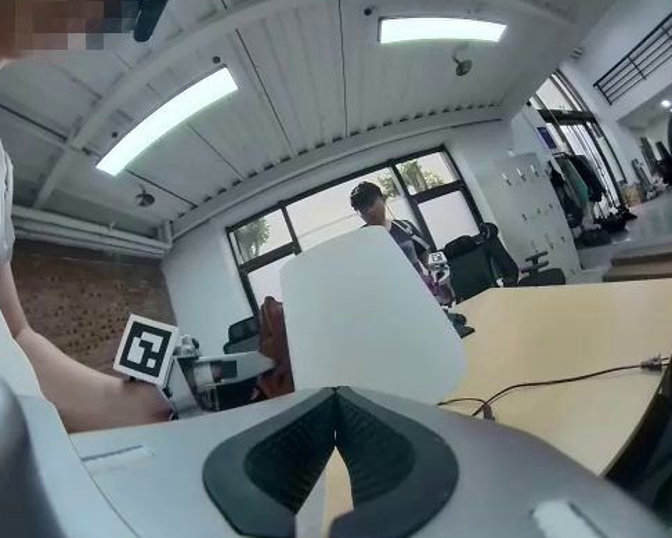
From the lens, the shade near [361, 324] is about 0.16 meters away.
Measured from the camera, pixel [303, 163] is 2.51 meters away.
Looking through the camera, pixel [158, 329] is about 0.18 meters away.
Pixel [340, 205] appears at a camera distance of 2.87 meters.
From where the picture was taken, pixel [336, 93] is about 1.76 meters away.
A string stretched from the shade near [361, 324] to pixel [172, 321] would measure 3.31 meters.
